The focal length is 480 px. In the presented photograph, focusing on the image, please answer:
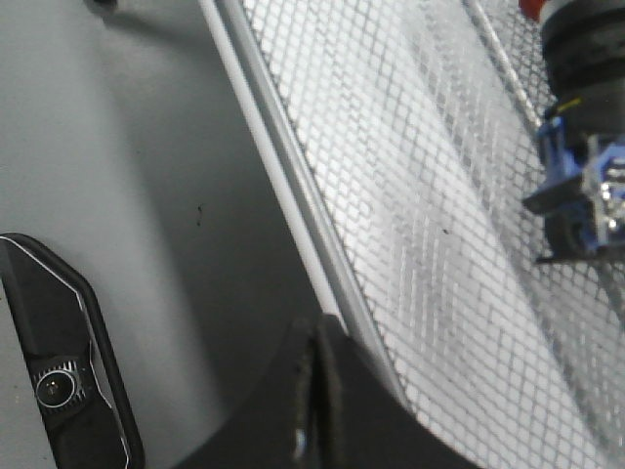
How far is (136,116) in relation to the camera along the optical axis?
37.80 inches

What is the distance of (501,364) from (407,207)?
8.1 centimetres

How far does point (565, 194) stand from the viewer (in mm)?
170

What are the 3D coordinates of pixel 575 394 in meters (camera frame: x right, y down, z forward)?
(0.121, 0.077, 0.220)

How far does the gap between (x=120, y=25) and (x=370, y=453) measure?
1097 mm

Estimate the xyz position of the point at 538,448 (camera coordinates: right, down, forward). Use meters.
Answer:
(0.099, 0.098, 0.210)

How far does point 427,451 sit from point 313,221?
152mm

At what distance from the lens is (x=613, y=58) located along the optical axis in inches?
6.32

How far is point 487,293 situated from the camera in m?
0.222

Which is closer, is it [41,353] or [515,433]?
[515,433]

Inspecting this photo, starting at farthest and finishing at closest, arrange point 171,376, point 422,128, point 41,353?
point 171,376 > point 41,353 > point 422,128

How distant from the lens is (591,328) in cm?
22.9

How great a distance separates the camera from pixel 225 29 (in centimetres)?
22.5

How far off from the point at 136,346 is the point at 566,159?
2.732 ft

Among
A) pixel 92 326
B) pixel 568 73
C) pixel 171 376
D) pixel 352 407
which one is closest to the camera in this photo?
pixel 352 407

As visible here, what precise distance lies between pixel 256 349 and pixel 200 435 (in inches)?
6.74

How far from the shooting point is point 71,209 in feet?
2.939

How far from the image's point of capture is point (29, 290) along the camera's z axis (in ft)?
2.366

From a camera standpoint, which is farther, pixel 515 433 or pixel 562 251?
pixel 515 433

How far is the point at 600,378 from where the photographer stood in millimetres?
224

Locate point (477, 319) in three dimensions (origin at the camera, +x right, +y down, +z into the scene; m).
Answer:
(0.076, 0.044, 0.218)

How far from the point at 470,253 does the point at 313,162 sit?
0.276 feet

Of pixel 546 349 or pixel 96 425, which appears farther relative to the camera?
pixel 96 425
